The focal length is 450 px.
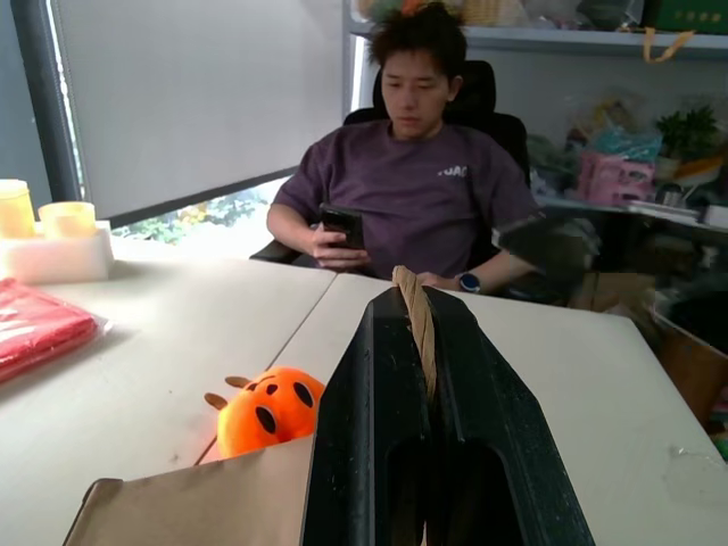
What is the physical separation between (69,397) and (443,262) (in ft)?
2.555

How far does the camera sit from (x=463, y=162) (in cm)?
101.6

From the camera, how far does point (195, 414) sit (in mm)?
364

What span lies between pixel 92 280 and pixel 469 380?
2.066 feet

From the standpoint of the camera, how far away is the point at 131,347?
44.7 cm

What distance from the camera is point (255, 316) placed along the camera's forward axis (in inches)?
20.87

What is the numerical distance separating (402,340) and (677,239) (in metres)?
0.156

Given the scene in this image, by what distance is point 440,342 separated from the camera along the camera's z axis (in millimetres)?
72

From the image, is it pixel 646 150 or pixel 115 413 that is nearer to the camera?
pixel 115 413

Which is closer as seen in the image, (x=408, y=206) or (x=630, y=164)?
(x=408, y=206)

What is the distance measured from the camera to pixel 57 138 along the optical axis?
0.839 metres

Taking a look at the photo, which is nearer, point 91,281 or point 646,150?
point 91,281

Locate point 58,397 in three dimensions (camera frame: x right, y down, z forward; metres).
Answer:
(-0.255, 0.103, 0.372)

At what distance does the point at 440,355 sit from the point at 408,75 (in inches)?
39.30

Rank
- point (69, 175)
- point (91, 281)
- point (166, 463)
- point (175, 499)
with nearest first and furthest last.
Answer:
point (175, 499) → point (166, 463) → point (91, 281) → point (69, 175)

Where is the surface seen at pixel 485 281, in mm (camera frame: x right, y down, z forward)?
(246, 14, 916)

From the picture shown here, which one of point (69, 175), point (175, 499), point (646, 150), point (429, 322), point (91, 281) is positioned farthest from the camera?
point (646, 150)

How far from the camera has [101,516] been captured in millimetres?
201

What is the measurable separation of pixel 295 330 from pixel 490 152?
72.7cm

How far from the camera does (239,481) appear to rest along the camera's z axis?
21.0 centimetres

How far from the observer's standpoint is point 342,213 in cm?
81.7

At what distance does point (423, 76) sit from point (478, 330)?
0.988 m

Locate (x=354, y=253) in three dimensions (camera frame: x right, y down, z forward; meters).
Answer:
(-0.019, -0.042, 0.876)
